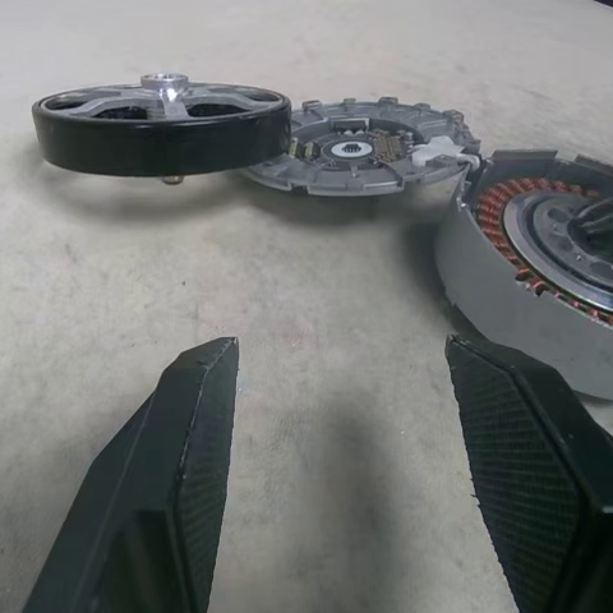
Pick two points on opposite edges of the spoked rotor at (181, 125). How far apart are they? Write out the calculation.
Physical size ≈ 8.0 cm
Edge pixels: (35, 125), (290, 125)
Apparent size = 290 - 35 = 255 px
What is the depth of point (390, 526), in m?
0.11
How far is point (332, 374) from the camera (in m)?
0.13
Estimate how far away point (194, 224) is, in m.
0.17
